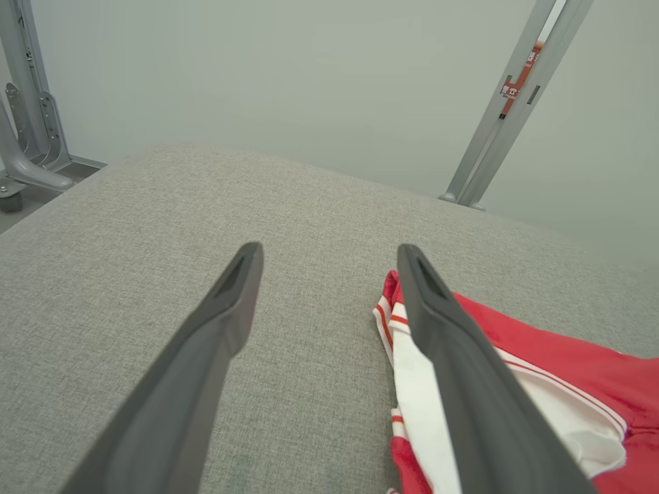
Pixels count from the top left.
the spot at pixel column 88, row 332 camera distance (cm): 21
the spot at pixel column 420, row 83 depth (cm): 64
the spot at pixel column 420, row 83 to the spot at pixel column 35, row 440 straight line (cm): 71
